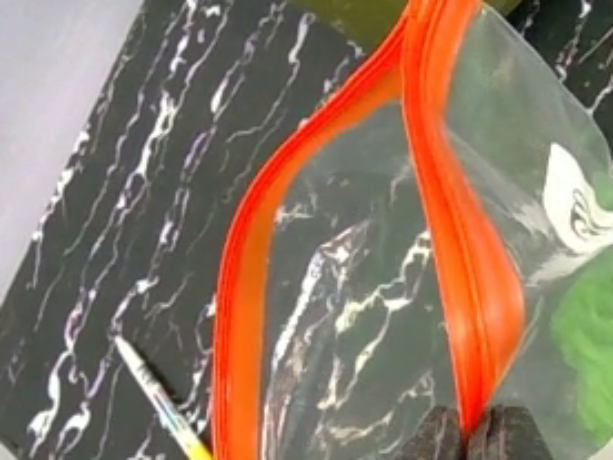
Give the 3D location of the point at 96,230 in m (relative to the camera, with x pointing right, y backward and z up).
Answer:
(-0.146, -0.752, -0.002)

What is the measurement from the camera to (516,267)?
141mm

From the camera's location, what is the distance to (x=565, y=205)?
16.9 cm

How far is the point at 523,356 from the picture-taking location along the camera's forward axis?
0.445ft

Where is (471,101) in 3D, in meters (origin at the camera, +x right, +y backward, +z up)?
(0.030, -0.172, 0.023)

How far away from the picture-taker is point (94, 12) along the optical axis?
82.5 cm

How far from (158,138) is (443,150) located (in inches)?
23.45

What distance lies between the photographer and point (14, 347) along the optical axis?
0.778 meters

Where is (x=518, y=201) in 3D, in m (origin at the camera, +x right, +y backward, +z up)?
(0.036, -0.163, 0.005)

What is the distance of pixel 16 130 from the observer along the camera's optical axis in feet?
2.697

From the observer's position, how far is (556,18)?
50.9 centimetres

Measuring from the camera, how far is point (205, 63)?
0.726 metres

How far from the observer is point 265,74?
67.2 cm
